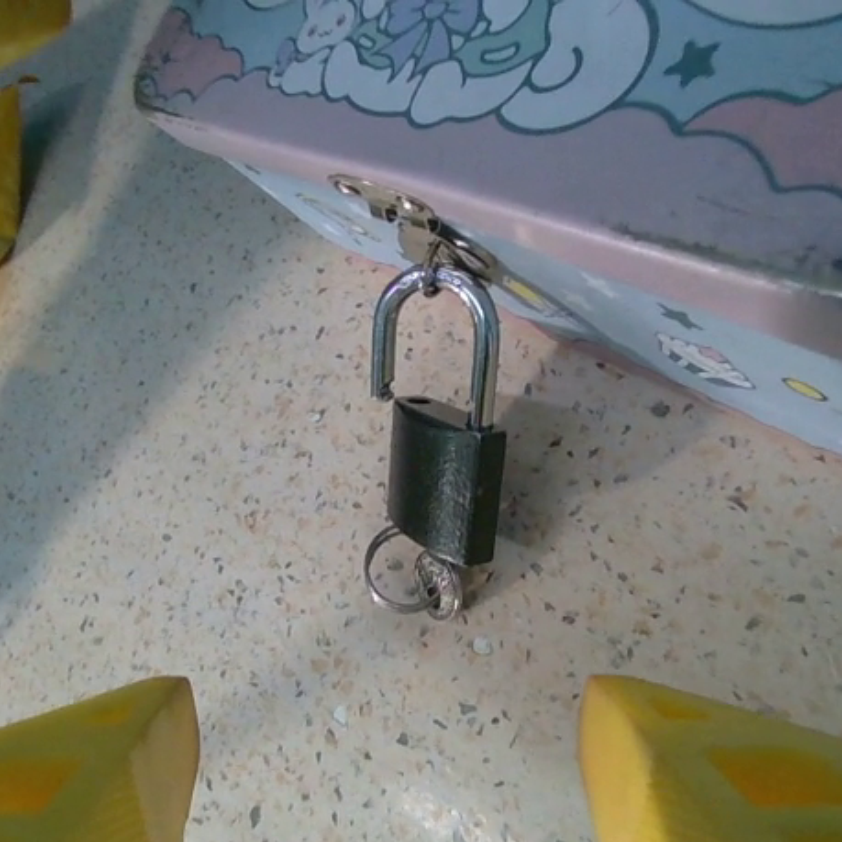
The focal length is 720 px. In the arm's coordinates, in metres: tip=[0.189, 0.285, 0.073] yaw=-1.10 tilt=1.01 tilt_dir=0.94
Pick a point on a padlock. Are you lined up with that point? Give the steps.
Padlock: pixel (444, 448)
Spot straight below the gripper: (574, 723)
Gap right in the picture: about -0.010 m
Gap up in the picture: about 0.051 m
Picture right, in the arm's axes = (cos(yaw), sin(yaw)) = (cos(-1.10), sin(-1.10)) = (0.454, -0.891)
Picture up, in the arm's axes = (-sin(yaw), cos(yaw)) = (0.891, 0.454)
Move = gap right * picture right + gap up * picture up = -0.010 * (0.454, -0.891) + 0.051 * (0.891, 0.454) = (0.041, 0.032) m
Target = tip + move = (0.189, 0.285) + (0.041, 0.032) = (0.230, 0.317) m
Length of the move = sqrt(0.041^2 + 0.032^2) = 0.052 m
Lined up (within 0.02 m)? 0.052 >= 0.02, so no
